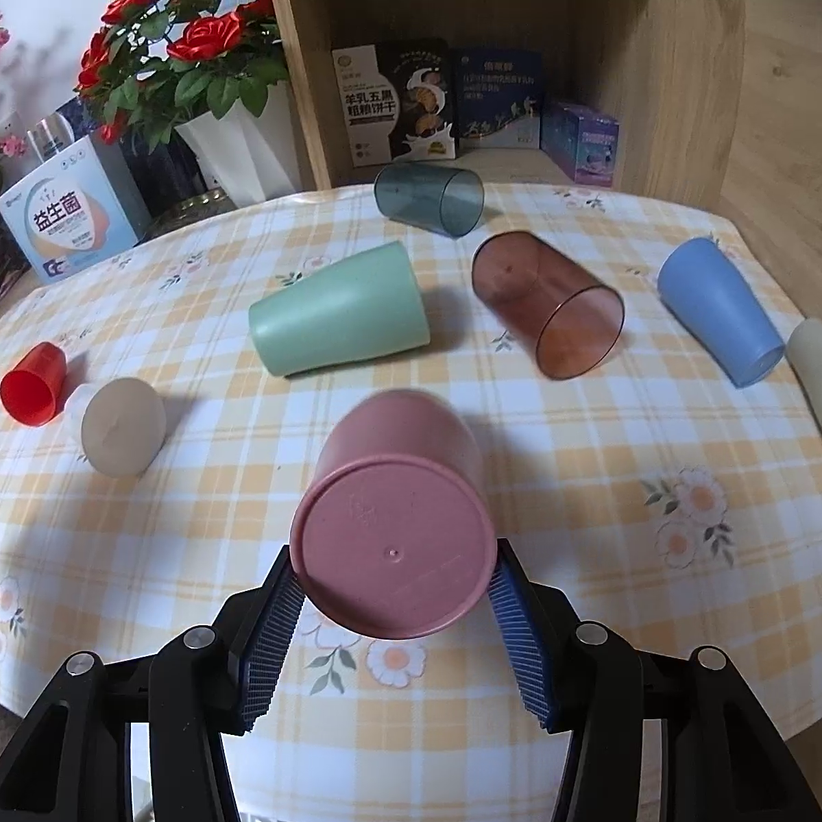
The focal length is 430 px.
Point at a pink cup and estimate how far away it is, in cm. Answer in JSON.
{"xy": [393, 546], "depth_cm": 10.4}
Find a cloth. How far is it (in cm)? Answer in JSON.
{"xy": [691, 509], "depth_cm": 19.5}
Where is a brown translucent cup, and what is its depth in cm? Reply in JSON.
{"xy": [554, 305], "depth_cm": 20.8}
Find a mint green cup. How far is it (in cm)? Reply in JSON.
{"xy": [359, 308], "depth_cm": 23.5}
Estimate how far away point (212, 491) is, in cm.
23.7
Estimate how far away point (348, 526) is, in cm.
10.3
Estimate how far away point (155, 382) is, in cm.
30.3
